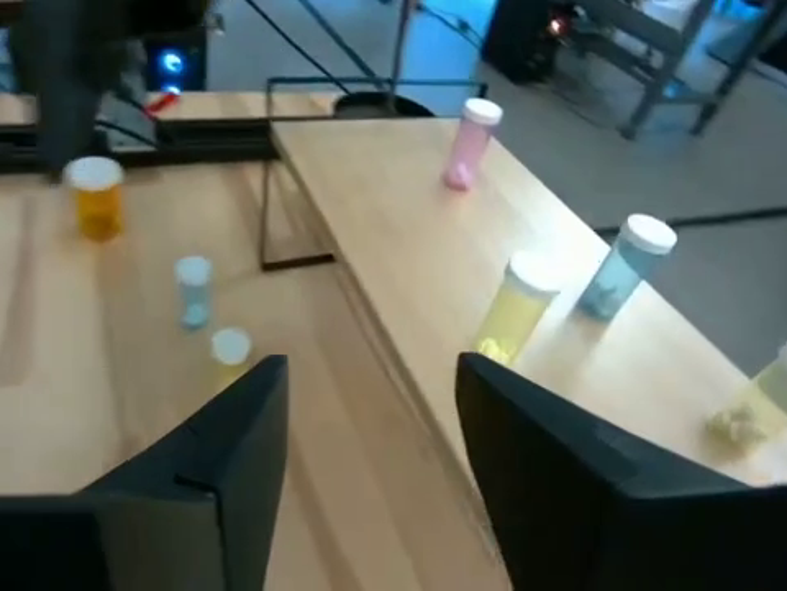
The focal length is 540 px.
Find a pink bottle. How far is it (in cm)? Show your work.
Pixel: (481, 114)
Opposite edges: (460, 188), (486, 100)
Span in the image = √((486 − 460)² + (188 − 100)²) = 92 px
Physical span ≈ 6.3 cm
Depth = focal length × physical span ÷ span in the image = 540 × 6.3 ÷ 92 = 37.0 cm
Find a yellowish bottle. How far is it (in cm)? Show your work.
Pixel: (528, 288)
Opposite edges: (496, 297), (540, 319)
Span in the image = √((540 − 496)² + (319 − 297)²) = 49 px
Physical span ≈ 2.2 cm
Depth = focal length × physical span ÷ span in the image = 540 × 2.2 ÷ 49 = 24.2 cm
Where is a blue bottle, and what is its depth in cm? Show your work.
Pixel: (645, 240)
Opposite edges: (594, 317), (658, 220)
Span in the image = √((658 − 594)² + (317 − 220)²) = 116 px
Physical span ≈ 6.5 cm
Depth = focal length × physical span ÷ span in the image = 540 × 6.5 ÷ 116 = 30.3 cm
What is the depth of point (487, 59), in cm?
367.4
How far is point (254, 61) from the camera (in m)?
2.996
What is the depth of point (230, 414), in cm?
7.8
